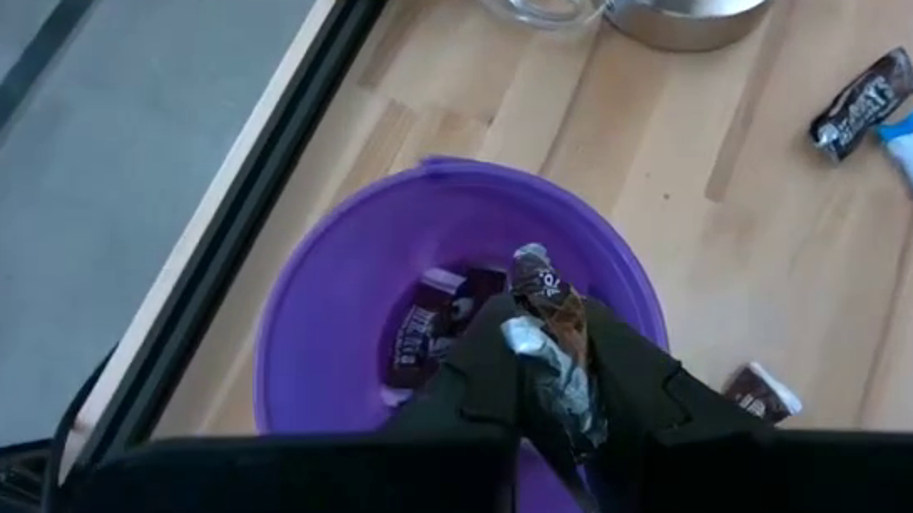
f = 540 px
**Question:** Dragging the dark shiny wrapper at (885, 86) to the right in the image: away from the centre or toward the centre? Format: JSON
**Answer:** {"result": "away from the centre"}

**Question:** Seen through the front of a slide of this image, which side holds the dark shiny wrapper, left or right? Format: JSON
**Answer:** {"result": "right"}

